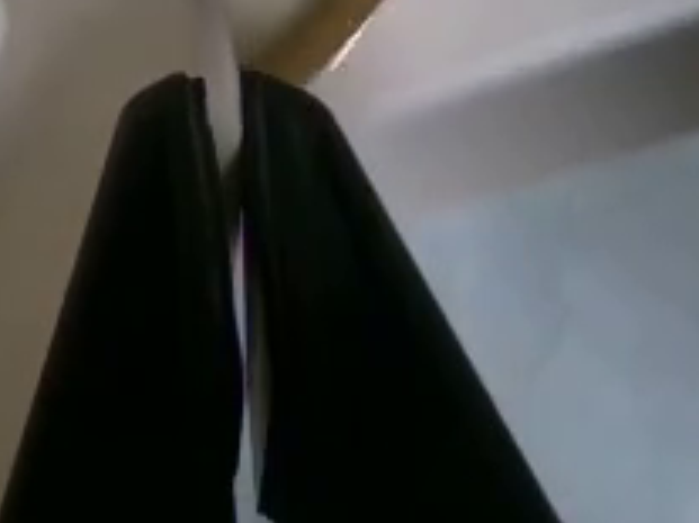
Prompt: am i right that the spot at pixel column 403, row 15 is further from camera than the spot at pixel column 650, row 325
Reply YES or NO.
Response: NO

Prompt: Estimate the distance between the camera and the spot at pixel column 673, row 345. Answer in a sentence.
Response: The distance from the camera to the spot at pixel column 673, row 345 comes out to 602 millimetres.

Prompt: I want to know how far the spot at pixel column 565, row 332 is from the camera. Answer in a sentence.
Response: From the viewpoint of this photo, the spot at pixel column 565, row 332 is 610 millimetres away.

Prompt: Camera distance of the spot at pixel column 511, row 62? Answer in a sentence.
Response: The photo places the spot at pixel column 511, row 62 at a depth of 198 millimetres.

Prompt: In terms of depth, which comes first from the camera: the spot at pixel column 504, row 369 or the spot at pixel column 312, row 15? Answer in a sentence.
Response: Checking the spot at pixel column 504, row 369 against the spot at pixel column 312, row 15, the one with less depth is the spot at pixel column 312, row 15.

